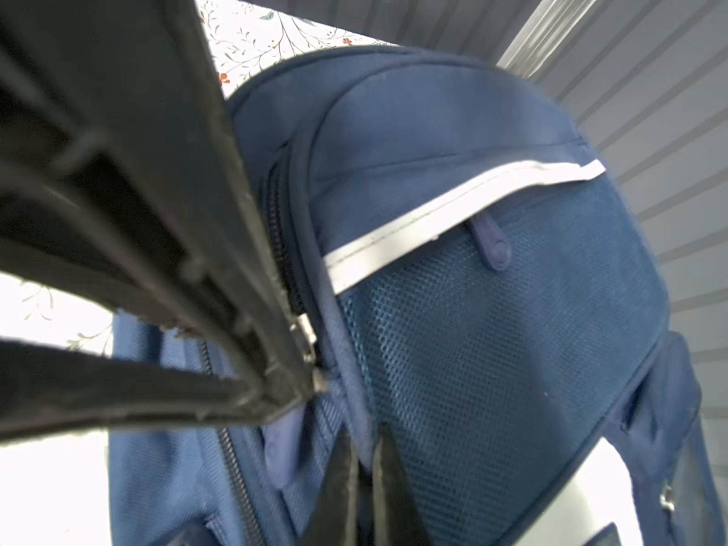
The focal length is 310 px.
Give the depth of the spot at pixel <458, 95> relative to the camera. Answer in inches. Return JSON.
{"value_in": 5.3}

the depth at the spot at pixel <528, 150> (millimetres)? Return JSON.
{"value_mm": 149}

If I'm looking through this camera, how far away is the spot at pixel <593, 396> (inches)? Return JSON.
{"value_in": 5.5}

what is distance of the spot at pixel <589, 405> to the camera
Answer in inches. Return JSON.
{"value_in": 5.4}

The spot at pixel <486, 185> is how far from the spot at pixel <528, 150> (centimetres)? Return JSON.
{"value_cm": 5.4}

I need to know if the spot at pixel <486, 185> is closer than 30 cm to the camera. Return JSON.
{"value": true}

